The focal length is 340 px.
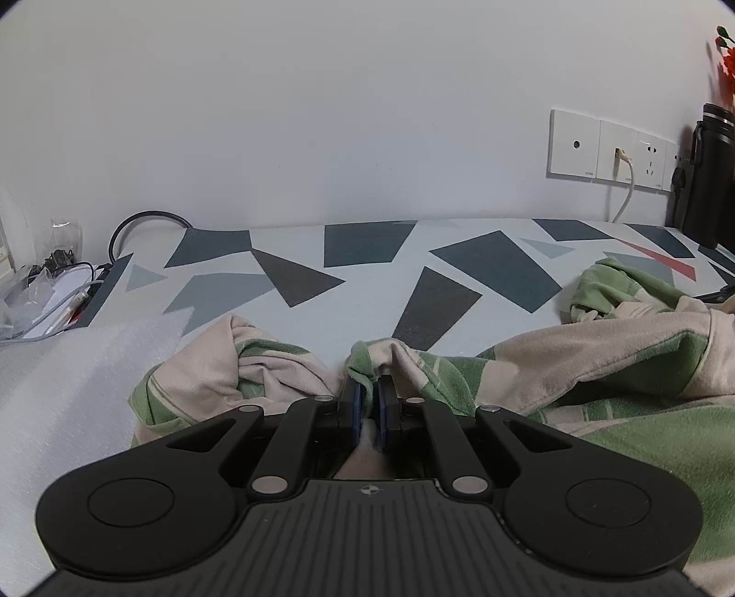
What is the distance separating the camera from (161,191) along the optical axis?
1.184 feet

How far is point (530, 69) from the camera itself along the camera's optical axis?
312 mm

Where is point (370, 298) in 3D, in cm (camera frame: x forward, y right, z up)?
(25.8, 0.1, 0.4)

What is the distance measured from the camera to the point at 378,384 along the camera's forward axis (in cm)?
13.2

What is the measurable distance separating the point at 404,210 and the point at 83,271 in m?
0.433

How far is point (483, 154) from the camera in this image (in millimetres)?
371

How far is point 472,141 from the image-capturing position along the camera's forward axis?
362 mm

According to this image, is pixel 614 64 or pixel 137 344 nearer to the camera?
pixel 137 344

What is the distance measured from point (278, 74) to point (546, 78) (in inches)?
12.77

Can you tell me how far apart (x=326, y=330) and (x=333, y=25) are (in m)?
0.328

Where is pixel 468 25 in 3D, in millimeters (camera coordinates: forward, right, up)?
(285, 115, 321)

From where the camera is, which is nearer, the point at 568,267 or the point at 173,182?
the point at 568,267

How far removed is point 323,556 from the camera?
4.2cm

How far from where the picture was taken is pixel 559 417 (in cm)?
13.7

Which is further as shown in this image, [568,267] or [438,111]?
[438,111]

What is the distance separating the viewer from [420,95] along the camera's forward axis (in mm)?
332

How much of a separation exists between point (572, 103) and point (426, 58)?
20.4 centimetres

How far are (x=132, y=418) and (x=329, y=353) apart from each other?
13.1cm

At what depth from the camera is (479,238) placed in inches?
13.77

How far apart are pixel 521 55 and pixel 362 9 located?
0.641 feet

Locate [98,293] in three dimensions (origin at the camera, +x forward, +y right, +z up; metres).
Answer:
(0.296, -0.302, 0.011)
